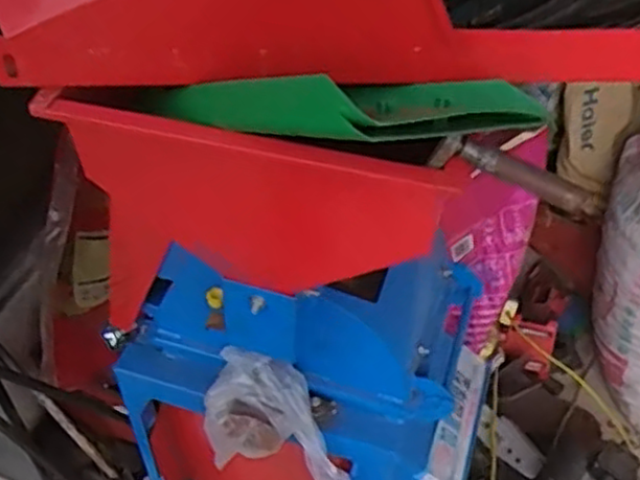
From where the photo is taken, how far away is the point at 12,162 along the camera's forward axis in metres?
1.30

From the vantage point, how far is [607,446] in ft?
4.50

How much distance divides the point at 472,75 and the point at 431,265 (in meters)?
0.41

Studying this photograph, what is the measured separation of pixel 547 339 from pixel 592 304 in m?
0.13

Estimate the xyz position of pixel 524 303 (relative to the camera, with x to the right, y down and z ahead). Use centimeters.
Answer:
(45.7, 14.4, 169.7)

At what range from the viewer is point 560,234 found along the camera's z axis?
1754mm

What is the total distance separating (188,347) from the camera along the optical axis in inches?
39.10

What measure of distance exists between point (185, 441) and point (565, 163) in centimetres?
97.8

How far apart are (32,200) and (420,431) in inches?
33.55

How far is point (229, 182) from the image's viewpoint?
2.137ft

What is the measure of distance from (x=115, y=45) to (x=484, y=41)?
0.976 feet

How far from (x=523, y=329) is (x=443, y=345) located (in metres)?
0.73

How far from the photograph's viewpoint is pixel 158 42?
61.2 cm

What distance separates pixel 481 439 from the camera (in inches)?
58.63

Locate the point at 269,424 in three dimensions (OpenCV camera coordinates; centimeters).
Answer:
(-6.0, 21.7, 87.2)

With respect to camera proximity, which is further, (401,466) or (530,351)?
(530,351)

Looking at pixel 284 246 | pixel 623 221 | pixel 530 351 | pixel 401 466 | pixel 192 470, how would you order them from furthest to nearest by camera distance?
1. pixel 530 351
2. pixel 623 221
3. pixel 192 470
4. pixel 401 466
5. pixel 284 246

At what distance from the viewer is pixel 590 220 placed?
1.68 metres

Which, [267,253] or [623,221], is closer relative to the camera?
[267,253]

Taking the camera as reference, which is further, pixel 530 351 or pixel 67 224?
pixel 530 351

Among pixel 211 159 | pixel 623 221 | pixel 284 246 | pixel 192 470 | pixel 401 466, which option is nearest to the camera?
pixel 211 159

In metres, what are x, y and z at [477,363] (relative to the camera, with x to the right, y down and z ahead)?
(0.247, 0.194, 1.183)

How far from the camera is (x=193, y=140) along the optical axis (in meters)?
0.60
